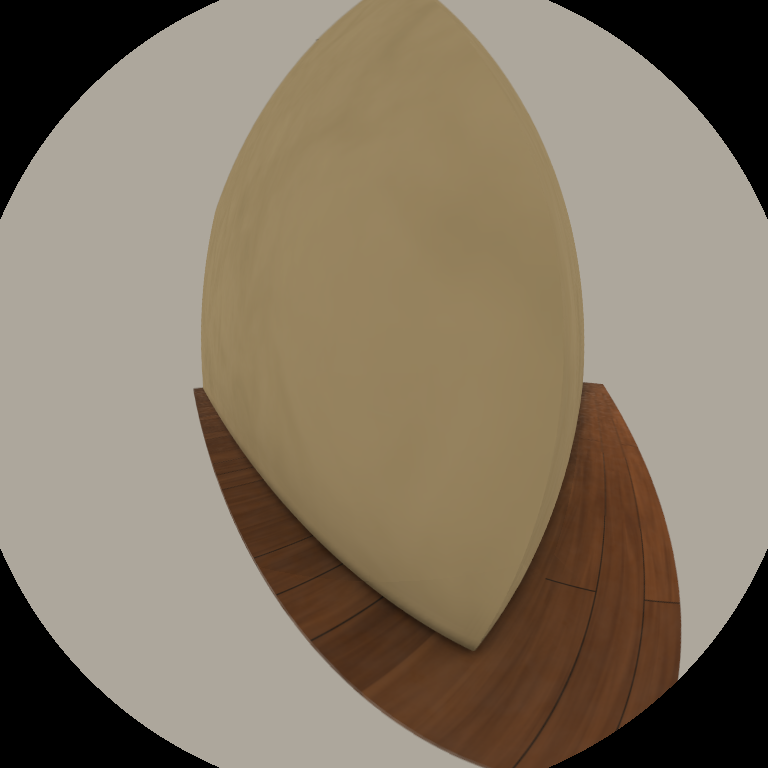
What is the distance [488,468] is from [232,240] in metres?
1.594

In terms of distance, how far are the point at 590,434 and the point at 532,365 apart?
1521mm

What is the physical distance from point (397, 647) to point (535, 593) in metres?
0.289

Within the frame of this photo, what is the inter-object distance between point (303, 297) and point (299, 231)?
16.7cm

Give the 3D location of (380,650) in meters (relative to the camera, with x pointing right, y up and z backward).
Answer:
(-0.006, -0.430, -0.242)

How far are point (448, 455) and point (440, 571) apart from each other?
0.177m

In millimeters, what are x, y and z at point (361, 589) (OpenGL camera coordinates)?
(-45, -413, -386)

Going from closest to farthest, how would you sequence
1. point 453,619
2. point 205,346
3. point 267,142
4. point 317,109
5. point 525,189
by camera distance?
point 525,189 → point 453,619 → point 317,109 → point 267,142 → point 205,346

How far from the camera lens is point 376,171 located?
280 mm

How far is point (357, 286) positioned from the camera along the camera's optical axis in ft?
1.086

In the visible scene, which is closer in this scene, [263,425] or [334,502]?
[334,502]

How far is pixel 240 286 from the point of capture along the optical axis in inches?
34.14

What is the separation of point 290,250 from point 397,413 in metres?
0.451

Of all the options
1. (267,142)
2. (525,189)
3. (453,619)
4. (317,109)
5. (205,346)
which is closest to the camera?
(525,189)

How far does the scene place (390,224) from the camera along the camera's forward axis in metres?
0.275

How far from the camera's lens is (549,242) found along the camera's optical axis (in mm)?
154

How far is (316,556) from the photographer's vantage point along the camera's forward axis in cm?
47.7

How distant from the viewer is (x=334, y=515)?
0.448 metres

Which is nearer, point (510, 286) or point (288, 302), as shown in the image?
point (510, 286)

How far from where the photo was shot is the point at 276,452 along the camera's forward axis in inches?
25.65

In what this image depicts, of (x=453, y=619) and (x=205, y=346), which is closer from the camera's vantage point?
(x=453, y=619)

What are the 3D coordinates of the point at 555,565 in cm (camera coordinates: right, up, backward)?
(38.9, -41.1, -37.0)

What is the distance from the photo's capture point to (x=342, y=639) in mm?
262
